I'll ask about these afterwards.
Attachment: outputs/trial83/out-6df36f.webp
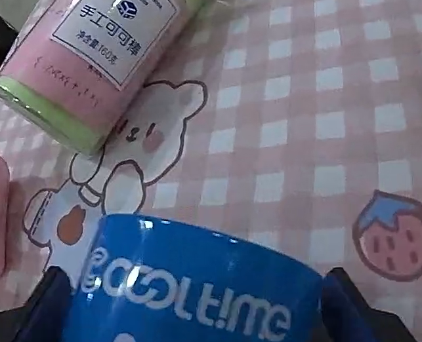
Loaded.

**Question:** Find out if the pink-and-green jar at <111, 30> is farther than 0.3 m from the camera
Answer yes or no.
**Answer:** no

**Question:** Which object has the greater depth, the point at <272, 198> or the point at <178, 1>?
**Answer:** the point at <178, 1>

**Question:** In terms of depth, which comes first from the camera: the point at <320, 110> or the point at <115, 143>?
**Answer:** the point at <320, 110>

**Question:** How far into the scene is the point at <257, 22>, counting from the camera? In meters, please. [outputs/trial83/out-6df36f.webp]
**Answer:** roughly 0.206 m

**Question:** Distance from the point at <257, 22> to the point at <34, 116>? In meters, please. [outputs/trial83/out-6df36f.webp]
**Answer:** roughly 0.124 m

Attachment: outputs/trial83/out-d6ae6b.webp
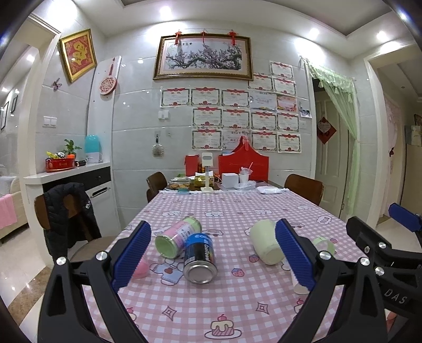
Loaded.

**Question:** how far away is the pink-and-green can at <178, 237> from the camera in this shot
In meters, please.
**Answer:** roughly 0.359 m

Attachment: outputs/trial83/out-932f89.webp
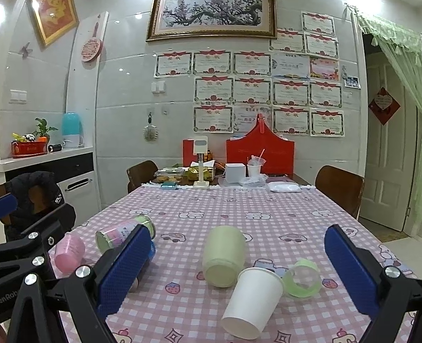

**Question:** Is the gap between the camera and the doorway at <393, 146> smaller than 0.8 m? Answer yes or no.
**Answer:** no

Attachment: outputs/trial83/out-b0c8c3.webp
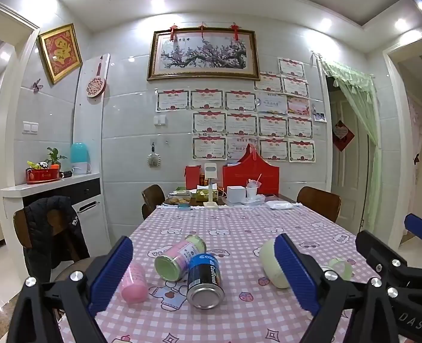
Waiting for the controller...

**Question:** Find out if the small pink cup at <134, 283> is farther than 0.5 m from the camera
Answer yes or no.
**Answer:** no

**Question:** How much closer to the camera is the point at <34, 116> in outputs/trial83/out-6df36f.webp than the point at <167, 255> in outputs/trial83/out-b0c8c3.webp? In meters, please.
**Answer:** 0.172 m

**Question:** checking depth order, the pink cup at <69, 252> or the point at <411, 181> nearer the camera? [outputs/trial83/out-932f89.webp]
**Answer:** the pink cup at <69, 252>

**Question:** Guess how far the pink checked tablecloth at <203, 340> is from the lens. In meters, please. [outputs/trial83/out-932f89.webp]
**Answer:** roughly 0.226 m

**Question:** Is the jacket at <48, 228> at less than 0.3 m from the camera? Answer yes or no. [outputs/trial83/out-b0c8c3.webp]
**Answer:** no

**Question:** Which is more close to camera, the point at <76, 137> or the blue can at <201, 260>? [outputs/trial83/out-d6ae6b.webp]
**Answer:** the blue can at <201, 260>

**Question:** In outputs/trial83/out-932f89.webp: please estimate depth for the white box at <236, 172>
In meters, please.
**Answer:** roughly 1.092 m

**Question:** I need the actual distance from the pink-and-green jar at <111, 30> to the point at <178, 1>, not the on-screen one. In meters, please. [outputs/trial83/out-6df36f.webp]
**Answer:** roughly 0.042 m

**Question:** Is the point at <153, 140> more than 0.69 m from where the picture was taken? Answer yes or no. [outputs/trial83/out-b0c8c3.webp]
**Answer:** yes

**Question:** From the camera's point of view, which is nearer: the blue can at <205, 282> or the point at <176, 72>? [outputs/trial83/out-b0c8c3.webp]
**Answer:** the blue can at <205, 282>

